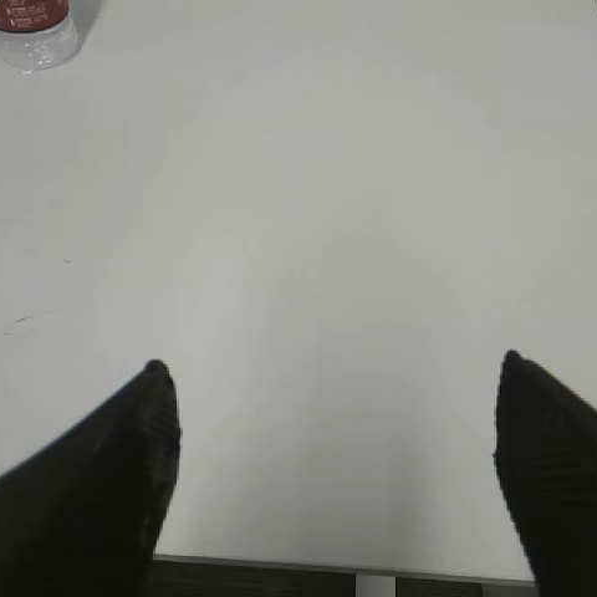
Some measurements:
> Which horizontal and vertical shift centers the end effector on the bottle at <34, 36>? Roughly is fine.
22cm left, 5cm up
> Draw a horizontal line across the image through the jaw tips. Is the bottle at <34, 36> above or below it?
above
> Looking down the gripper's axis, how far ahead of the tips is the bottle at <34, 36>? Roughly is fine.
39cm
